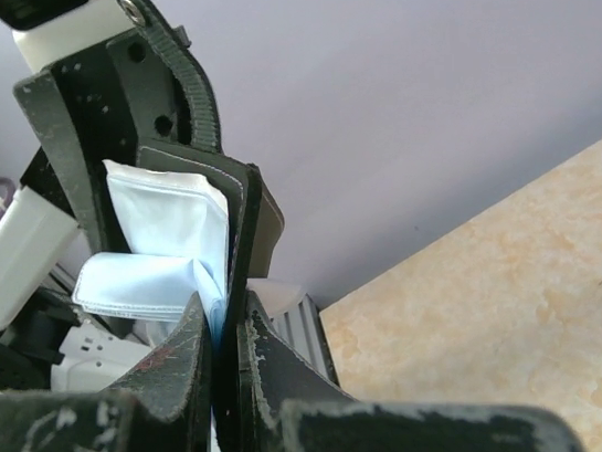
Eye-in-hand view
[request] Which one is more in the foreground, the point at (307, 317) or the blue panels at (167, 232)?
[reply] The blue panels at (167, 232) is closest.
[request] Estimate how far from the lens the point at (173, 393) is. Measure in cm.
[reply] Roughly 7.1 cm.
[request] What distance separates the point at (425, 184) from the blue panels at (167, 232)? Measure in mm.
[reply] About 645 mm apart.
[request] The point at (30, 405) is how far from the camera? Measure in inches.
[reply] About 1.2 in.
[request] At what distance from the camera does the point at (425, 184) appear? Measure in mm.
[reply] About 757 mm from the camera.
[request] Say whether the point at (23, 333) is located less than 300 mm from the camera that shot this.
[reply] no
